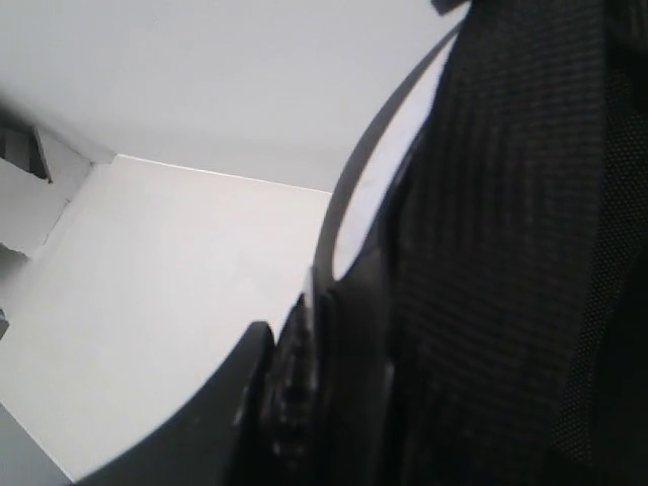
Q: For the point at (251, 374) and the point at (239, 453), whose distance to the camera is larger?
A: the point at (251, 374)
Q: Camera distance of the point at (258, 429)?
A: 77 millimetres
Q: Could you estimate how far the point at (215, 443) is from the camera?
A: 69 millimetres
